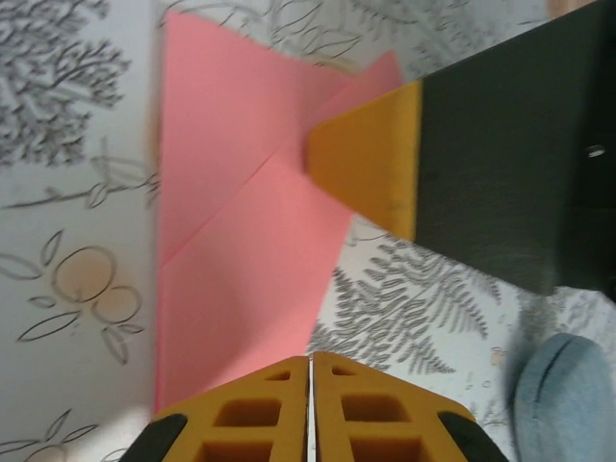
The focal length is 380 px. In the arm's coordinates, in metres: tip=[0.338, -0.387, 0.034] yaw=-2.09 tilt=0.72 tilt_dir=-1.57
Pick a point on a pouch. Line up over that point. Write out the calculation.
Pouch: pixel (563, 395)
Spot straight below the gripper: (263, 343)
Offset right in the image ≈ 0.157 m
Offset up in the image ≈ -0.060 m
Image right, in the arm's axes = (cos(yaw), sin(yaw)) = (cos(-2.09), sin(-2.09)) = (-0.496, -0.868)
Image up, in the arm's axes = (-sin(yaw), cos(yaw)) = (0.868, -0.496)
Move = offset right × image right + offset up × image up = 0.157 × (-0.496, -0.868) + (-0.060) × (0.868, -0.496) = (-0.130, -0.107) m
Goal = tip + move = (0.338, -0.387) + (-0.130, -0.107) = (0.208, -0.494) m
Distance to move = √((-0.130)² + (-0.107)²) = 0.168 m
Lined up to begin with (within 0.02 m)? 0.168 ≥ 0.02, so no
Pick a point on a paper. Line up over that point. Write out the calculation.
Paper: pixel (241, 220)
Spot straight below the gripper: (263, 343)
Offset right in the image ≈ -0.006 m
Offset up in the image ≈ 0.037 m
Image right, in the arm's axes = (cos(yaw), sin(yaw)) = (cos(-2.09), sin(-2.09)) = (-0.496, -0.868)
Image up, in the arm's axes = (-sin(yaw), cos(yaw)) = (0.868, -0.496)
Move = offset right × image right + offset up × image up = -0.006 × (-0.496, -0.868) + 0.037 × (0.868, -0.496) = (0.035, -0.013) m
Goal = tip + move = (0.338, -0.387) + (0.035, -0.013) = (0.373, -0.400) m
Distance to move = √(0.035² + (-0.013)²) = 0.037 m
Lined up to begin with (within 0.02 m)? 0.037 ≥ 0.02, so no
